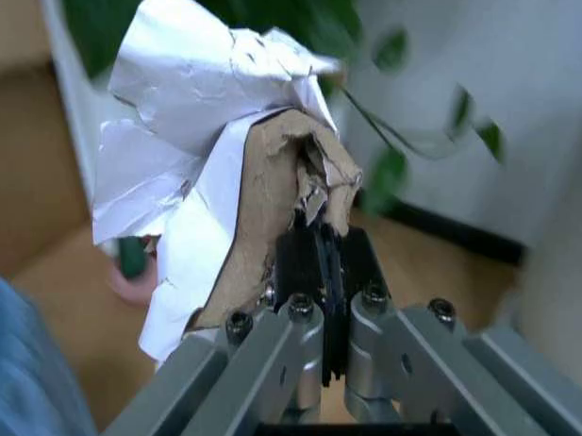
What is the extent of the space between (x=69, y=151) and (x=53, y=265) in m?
0.250

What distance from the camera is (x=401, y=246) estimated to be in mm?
922

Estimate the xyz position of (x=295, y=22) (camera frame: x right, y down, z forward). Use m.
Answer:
(0.005, -0.169, 0.351)

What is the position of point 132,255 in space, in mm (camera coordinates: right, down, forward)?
(-413, 73, 782)

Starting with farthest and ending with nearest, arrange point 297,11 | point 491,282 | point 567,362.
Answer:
1. point 491,282
2. point 567,362
3. point 297,11

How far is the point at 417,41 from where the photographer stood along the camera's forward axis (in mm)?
826

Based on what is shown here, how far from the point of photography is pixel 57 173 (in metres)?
0.855

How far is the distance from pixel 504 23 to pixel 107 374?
3.522 ft

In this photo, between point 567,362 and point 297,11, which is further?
point 567,362

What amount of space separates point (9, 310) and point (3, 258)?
68.6 centimetres

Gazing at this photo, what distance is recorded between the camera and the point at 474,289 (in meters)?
0.823

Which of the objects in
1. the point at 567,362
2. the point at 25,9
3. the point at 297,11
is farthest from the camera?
the point at 25,9

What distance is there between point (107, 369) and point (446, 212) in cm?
96.3

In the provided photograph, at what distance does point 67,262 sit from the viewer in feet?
2.692

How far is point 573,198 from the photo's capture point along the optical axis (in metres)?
0.462

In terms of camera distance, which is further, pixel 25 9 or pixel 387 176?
pixel 25 9

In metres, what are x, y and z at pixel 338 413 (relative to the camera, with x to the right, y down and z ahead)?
(0.085, 0.265, 0.550)

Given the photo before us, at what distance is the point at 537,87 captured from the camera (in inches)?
29.17

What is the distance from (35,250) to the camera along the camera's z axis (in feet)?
2.780

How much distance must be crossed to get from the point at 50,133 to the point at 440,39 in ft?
3.495

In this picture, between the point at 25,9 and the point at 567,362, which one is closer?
the point at 567,362

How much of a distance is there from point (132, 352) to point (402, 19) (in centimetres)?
91.2

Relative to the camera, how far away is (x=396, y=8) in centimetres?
82.1
